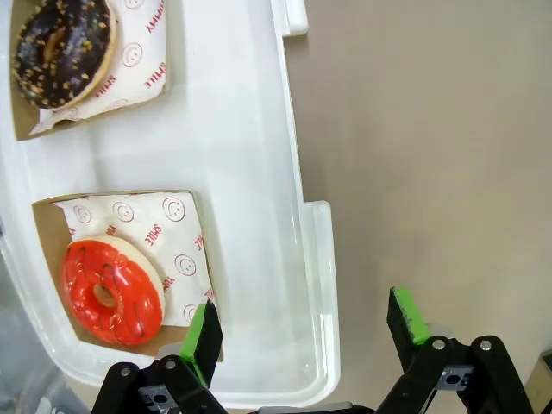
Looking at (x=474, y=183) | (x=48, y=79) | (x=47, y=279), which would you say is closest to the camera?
(x=48, y=79)

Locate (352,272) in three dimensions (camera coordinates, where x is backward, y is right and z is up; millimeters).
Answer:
(-220, 56, -45)

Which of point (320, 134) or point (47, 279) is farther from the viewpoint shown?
point (47, 279)

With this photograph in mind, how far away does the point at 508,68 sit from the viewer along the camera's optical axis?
0.166m

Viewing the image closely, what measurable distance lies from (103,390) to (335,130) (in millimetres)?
184

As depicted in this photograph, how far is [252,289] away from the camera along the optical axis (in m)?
0.222

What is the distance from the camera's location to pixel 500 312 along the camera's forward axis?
223 millimetres

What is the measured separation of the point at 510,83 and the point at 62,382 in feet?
1.840

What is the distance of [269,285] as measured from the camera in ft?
0.721

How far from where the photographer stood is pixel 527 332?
229mm

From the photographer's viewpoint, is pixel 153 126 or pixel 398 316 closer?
pixel 398 316

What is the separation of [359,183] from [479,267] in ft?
0.419

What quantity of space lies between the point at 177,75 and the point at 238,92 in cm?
4.3

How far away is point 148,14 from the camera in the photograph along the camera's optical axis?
0.170 m

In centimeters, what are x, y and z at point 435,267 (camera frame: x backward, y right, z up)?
(-21.4, 12.2, -4.3)

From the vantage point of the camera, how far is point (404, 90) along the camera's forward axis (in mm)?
181

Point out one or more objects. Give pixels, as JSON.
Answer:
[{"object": "red-glazed ring donut", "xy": [113, 292]}]

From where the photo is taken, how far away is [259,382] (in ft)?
0.801
